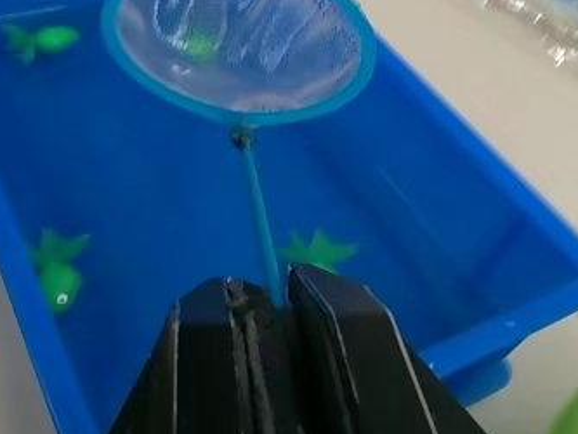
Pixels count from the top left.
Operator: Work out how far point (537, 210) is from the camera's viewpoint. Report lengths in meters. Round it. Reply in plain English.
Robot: The camera is separated from point (537, 210) by 0.27 meters.
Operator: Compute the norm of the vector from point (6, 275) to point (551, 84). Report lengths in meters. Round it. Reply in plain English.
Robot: Taking depth into account, point (6, 275) and point (551, 84) are 0.37 meters apart.
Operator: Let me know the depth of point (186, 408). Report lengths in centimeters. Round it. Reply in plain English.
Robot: Point (186, 408) lies at roughly 6 centimeters from the camera.
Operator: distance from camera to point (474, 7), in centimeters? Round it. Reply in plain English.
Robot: Measured from the camera, point (474, 7) is 50 centimeters away.
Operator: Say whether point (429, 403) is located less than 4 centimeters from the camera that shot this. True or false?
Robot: False
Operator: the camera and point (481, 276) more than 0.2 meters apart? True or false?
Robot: True
